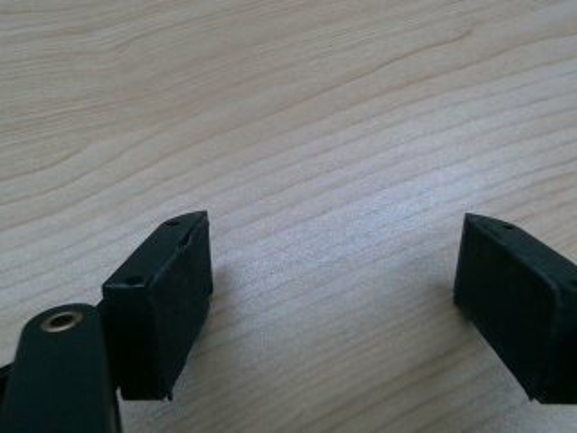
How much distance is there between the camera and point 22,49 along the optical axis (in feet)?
0.52

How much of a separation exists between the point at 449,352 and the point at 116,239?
0.10 metres

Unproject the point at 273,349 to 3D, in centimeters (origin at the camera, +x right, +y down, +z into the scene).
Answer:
(-0.4, 3.3, 9.9)

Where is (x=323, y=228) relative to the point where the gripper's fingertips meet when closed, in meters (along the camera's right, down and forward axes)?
(-0.001, -0.004, 0.002)

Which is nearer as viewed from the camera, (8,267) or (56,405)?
(56,405)

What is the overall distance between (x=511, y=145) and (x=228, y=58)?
0.11 meters

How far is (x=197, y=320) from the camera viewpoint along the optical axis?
84 mm

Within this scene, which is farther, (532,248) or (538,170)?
(538,170)

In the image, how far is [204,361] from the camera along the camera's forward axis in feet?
0.32

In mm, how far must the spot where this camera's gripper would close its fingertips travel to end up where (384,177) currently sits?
30

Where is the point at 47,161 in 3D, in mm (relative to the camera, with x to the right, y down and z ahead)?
(-79, -18, 130)

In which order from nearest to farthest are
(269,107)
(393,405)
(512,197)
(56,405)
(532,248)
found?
1. (56,405)
2. (532,248)
3. (393,405)
4. (512,197)
5. (269,107)

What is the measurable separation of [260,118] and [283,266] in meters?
0.06

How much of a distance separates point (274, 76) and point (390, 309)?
3.76 inches

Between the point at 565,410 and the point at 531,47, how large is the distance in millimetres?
136

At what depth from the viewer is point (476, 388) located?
0.305 feet

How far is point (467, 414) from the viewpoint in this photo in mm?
90

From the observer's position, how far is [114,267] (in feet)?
0.36

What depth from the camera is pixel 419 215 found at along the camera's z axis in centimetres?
11.7

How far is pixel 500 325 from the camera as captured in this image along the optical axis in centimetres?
7.3

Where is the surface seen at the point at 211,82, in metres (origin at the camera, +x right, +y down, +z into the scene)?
(-0.029, -0.051, 0.148)

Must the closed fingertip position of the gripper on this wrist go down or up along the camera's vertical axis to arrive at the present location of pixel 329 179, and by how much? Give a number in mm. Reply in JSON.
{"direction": "up", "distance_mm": 19}

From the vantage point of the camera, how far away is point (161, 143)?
133 millimetres

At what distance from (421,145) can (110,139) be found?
0.10 metres

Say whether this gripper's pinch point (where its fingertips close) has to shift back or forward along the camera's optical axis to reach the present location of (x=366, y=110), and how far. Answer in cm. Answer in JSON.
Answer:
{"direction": "forward", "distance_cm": 2.6}

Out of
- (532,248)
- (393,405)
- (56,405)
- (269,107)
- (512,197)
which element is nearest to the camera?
(56,405)

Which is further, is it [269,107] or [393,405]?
[269,107]
